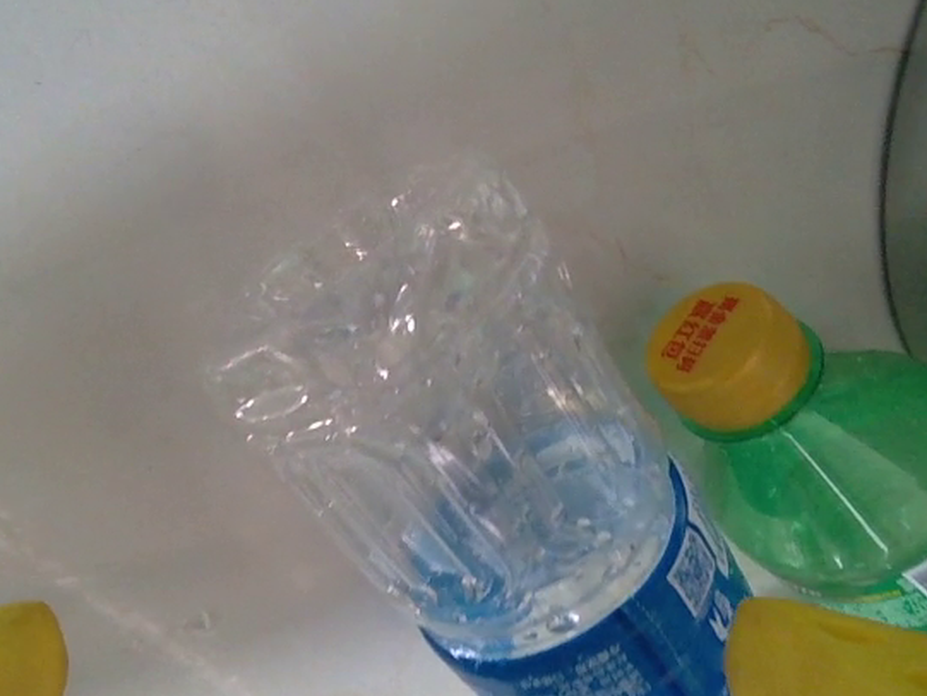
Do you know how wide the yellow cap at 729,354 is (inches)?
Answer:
About 1.1 inches.
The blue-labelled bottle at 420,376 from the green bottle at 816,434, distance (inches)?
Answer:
About 3.4 inches.
